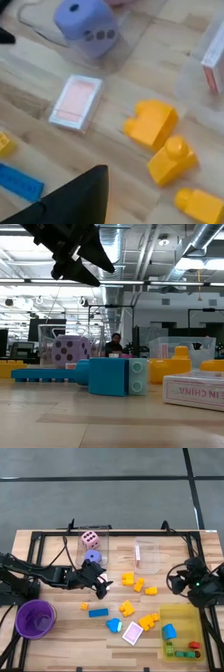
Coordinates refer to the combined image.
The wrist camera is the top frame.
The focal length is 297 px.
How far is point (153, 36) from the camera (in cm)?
51.0
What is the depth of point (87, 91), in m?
0.482
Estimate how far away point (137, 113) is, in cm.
43.1
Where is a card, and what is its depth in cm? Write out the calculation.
Position in the image: (75, 102)
Edge pixels: (65, 127), (87, 76)
Size in pixels = sqrt((87 - 65)^2 + (127 - 76)^2) = 56 px
True size: about 9.3 cm
Distance = focal length * true size / size in pixels = 297 * 9.3 / 56 = 49.3 cm
